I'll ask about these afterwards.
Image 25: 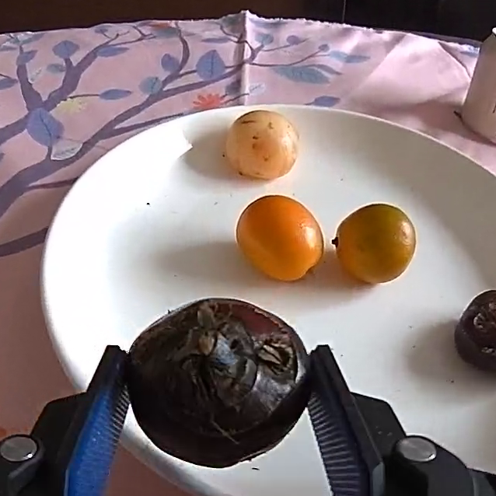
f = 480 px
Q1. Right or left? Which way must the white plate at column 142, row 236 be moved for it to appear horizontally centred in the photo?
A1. right

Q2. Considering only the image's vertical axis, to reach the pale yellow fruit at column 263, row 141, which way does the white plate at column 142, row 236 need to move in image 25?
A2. up

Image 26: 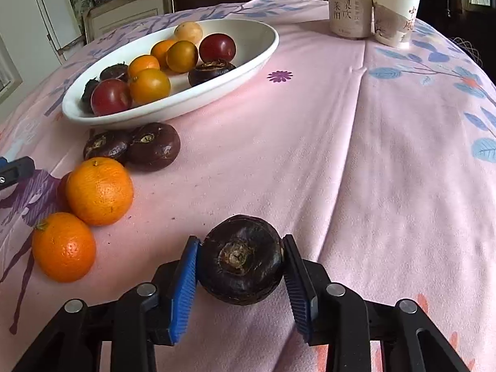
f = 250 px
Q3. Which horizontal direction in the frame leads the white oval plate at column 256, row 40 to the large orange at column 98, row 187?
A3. left

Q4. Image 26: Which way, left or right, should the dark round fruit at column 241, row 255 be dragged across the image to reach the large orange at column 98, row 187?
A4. left

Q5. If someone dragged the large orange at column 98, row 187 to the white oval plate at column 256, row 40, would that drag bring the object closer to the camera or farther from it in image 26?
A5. farther

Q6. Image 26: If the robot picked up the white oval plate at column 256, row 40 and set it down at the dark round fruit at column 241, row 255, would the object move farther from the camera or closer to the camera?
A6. closer

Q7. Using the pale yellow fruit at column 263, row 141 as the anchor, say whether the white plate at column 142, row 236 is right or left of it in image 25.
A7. left

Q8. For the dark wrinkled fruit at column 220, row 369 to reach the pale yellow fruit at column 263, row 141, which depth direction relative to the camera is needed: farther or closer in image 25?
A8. farther

